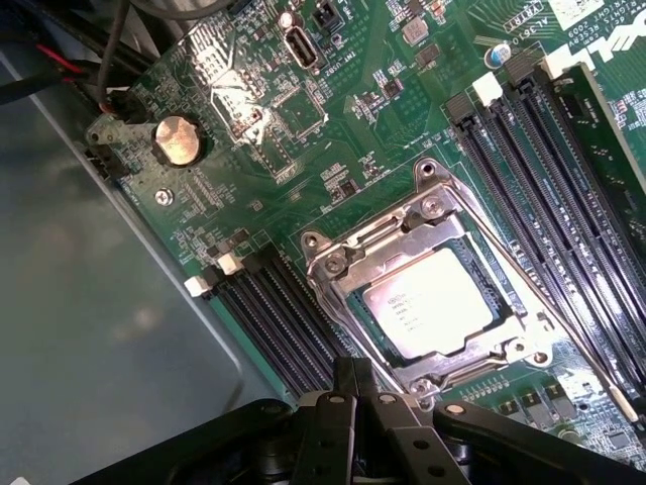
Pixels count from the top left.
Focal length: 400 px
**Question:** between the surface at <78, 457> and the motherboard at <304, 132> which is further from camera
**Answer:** the motherboard at <304, 132>

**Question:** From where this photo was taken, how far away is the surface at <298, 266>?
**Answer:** about 17.8 cm

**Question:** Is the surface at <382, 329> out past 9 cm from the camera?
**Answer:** yes

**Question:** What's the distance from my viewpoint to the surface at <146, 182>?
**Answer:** about 17.9 cm

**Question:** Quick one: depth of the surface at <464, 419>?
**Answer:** about 9.4 cm

